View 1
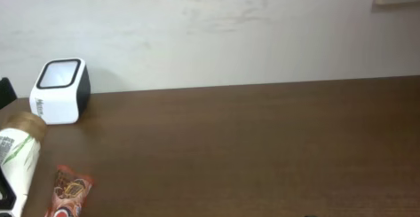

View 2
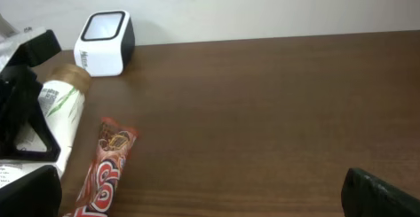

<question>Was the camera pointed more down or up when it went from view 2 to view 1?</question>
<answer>up</answer>
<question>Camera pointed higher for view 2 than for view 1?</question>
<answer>no</answer>
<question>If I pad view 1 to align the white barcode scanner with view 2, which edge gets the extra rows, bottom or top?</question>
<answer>bottom</answer>
